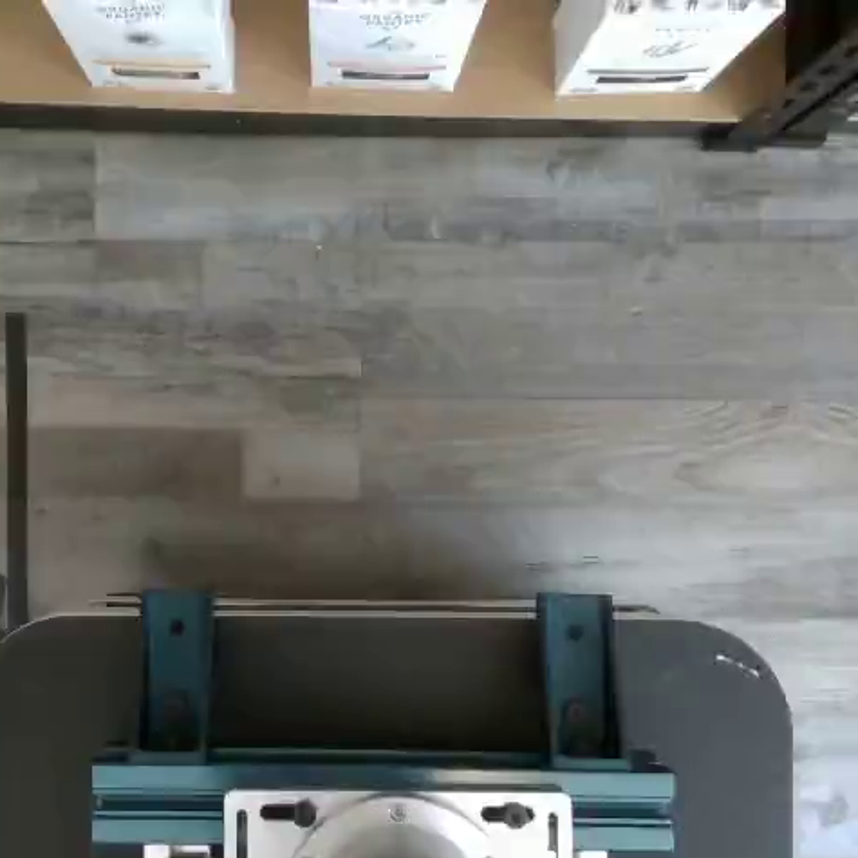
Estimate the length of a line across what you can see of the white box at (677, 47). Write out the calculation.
True size ≈ 14.7 cm
Endpoints: (555, 47), (745, 47)
Apparent size = 745 - 555 = 190 px
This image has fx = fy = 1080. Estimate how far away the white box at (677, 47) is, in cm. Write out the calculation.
Distance from the camera = focal length · true size / apparent size = 1080 · 14.7 / 190 = 83.6 cm
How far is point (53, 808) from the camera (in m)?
0.67
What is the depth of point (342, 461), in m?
0.99
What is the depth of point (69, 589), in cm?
100.1
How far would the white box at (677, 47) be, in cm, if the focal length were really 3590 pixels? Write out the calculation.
Distance from the camera = focal length · true size / apparent size = 3590 · 14.7 / 190 = 277.8 cm
